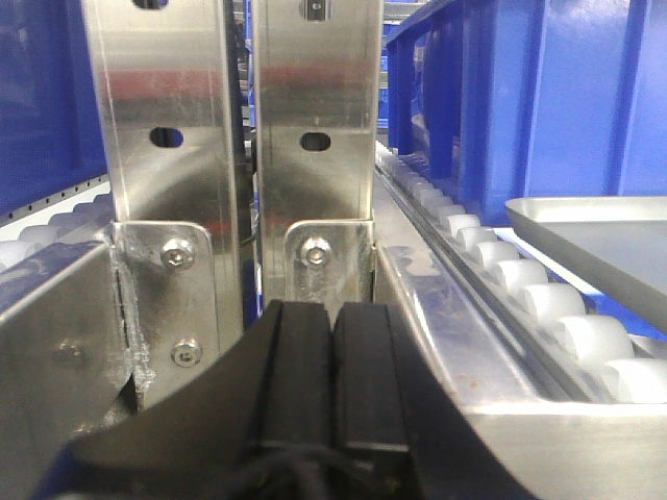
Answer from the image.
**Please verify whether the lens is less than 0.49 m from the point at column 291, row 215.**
Yes.

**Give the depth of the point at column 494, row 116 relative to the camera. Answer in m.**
The camera is 0.348 m from the point at column 494, row 116.

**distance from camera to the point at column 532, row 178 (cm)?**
35.8 cm from the camera.

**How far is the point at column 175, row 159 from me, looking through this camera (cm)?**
Roughly 20.1 cm.

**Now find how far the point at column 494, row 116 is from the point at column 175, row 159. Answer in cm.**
23.3 cm

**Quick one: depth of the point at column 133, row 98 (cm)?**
Approximately 19.2 cm.

